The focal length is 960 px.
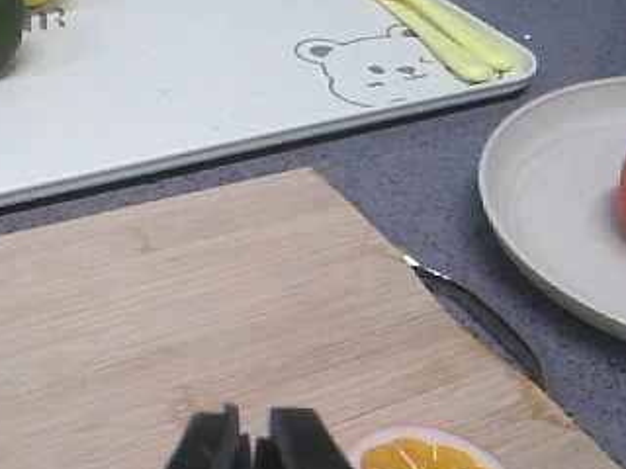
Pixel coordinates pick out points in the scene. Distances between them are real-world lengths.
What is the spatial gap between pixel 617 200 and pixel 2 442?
0.32 metres

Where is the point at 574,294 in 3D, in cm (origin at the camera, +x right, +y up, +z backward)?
(10.4, -2.4, -39.3)

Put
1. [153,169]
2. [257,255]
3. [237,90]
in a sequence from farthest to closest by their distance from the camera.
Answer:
[237,90], [153,169], [257,255]

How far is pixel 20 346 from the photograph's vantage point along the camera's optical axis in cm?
34.3

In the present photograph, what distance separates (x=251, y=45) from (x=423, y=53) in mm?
108

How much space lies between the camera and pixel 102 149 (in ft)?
1.58

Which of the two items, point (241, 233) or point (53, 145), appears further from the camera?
point (53, 145)

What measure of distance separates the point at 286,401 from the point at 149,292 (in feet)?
0.25

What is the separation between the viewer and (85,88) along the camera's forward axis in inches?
20.86

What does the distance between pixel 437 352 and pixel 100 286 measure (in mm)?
133

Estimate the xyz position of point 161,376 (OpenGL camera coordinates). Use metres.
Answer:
(-0.054, -0.050, -0.338)

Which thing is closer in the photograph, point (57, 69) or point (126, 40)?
point (57, 69)

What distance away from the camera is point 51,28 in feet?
1.93

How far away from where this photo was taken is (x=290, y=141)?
507 millimetres

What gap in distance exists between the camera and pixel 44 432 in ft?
1.02

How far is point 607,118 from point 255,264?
0.786 ft

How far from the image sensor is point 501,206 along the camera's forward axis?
0.46 m

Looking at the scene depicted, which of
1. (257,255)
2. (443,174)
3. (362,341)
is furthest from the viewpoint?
(443,174)

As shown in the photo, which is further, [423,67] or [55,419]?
[423,67]

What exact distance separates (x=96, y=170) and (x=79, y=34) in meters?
0.18

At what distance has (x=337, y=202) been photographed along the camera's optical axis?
0.44 m

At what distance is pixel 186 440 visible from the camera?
0.11 m

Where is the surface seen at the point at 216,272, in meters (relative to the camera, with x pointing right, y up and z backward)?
(-0.039, -0.016, -0.388)
